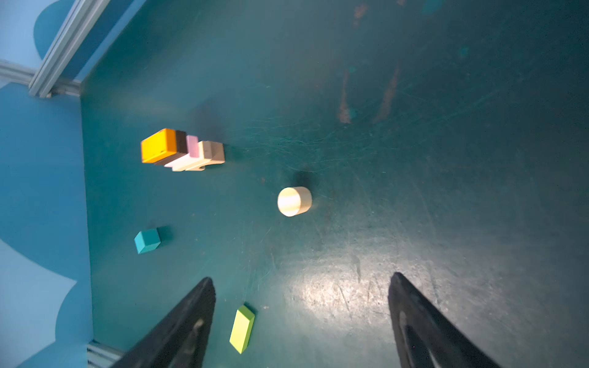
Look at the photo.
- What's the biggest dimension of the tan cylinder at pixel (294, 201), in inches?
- About 1.7 in
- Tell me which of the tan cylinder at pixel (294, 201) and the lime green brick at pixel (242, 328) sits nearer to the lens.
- The tan cylinder
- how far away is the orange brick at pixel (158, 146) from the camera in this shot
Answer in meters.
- About 0.260 m
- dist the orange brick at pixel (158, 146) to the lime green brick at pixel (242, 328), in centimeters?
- About 25.8 cm
